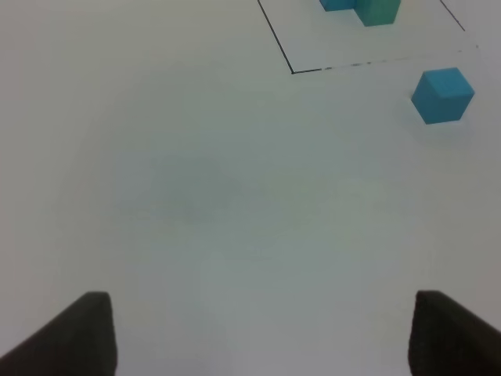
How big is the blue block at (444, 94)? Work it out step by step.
True size ≈ 6.2 cm
Edge pixels: (412, 99), (474, 91)
Apparent size = sqrt((474 - 412)^2 + (99 - 91)^2) = 63 px
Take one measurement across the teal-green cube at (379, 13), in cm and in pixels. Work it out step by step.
True size ≈ 4.9 cm
Edge pixels: (356, 13), (397, 13)
Apparent size = 397 - 356 = 41 px
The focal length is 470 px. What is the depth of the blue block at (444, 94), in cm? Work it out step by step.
Depth = focal length * true size / apparent size = 470 * 6.2 / 63 = 46.3 cm
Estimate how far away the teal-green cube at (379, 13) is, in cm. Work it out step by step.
Depth = focal length * true size / apparent size = 470 * 4.9 / 41 = 56.2 cm
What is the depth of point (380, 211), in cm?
41.9
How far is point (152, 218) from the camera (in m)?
0.40
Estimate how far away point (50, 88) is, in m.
0.48
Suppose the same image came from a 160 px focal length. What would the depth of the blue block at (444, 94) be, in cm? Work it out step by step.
Depth = focal length * true size / apparent size = 160 * 6.2 / 63 = 15.7 cm
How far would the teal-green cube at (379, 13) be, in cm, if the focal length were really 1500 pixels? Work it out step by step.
Depth = focal length * true size / apparent size = 1500 * 4.9 / 41 = 179.3 cm
